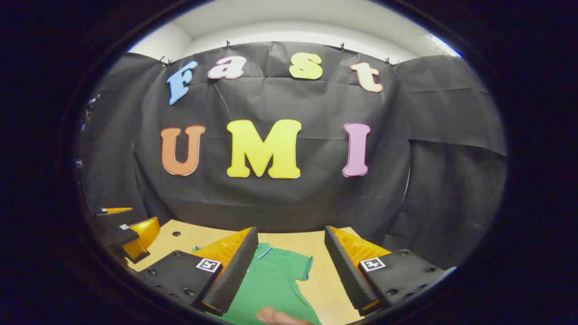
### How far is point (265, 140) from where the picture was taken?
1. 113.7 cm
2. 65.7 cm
2

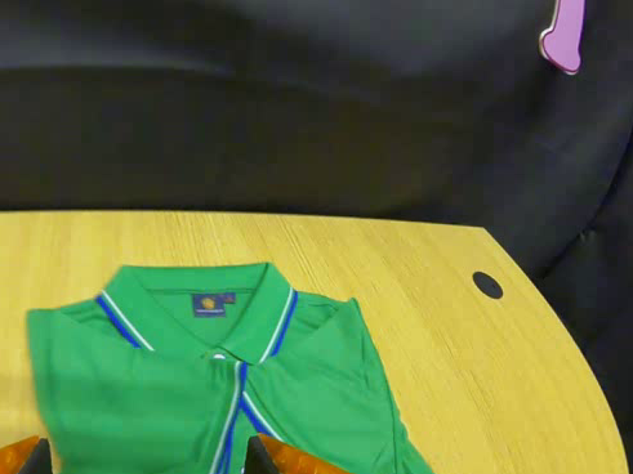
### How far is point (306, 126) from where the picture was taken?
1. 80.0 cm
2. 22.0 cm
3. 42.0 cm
3

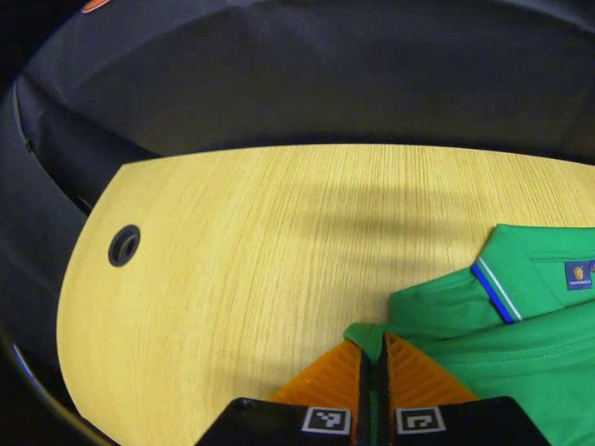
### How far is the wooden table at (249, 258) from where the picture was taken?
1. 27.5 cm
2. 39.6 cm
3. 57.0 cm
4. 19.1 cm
4

